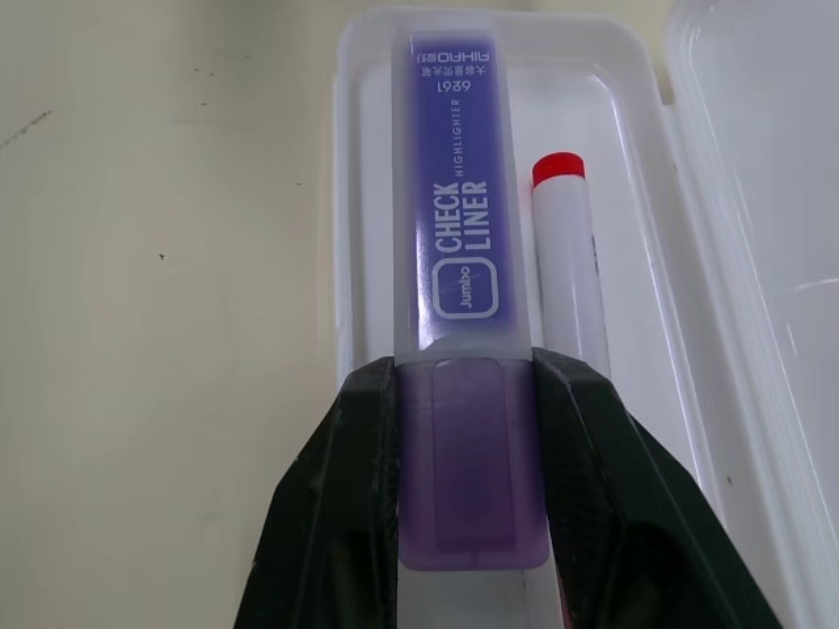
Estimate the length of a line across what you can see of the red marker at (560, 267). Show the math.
Actual span: about 1.4 cm
Endpoints: (538, 270), (595, 263)
Apparent span = sqrt((595 - 538)^2 + (270 - 263)^2) = 57 px
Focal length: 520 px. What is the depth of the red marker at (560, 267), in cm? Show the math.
Depth = focal length * actual span / apparent span = 520 * 1.4 / 57 = 12.8 cm
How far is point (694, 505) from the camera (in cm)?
6.1
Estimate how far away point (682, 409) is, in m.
0.131
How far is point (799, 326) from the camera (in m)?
0.115
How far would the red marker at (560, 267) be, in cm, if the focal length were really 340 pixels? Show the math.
Depth = focal length * actual span / apparent span = 340 * 1.4 / 57 = 8.4 cm
